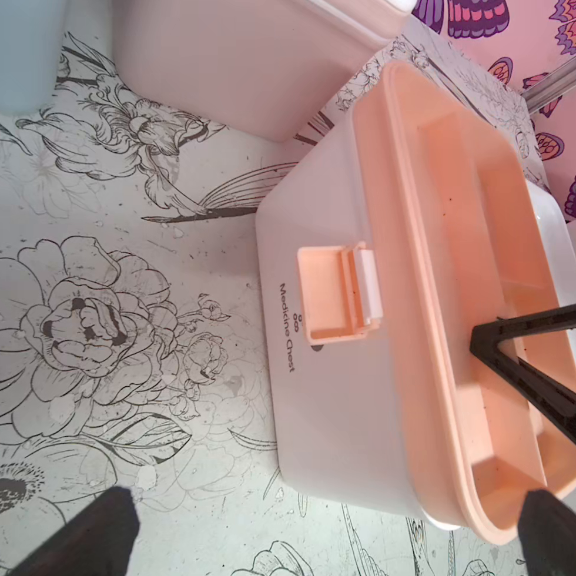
Q: Estimate the distance from the fingertips to the peach latch. In m, please. Digits only.
A: 0.098
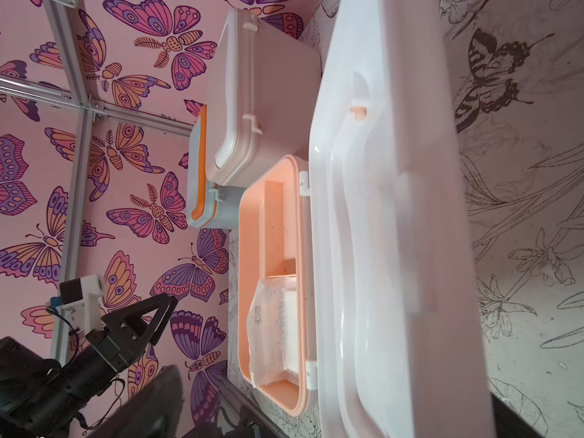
Q: Estimate the distance from the fingertips to the white lid seen at (232,129). In m, please. Digits only.
A: 0.320
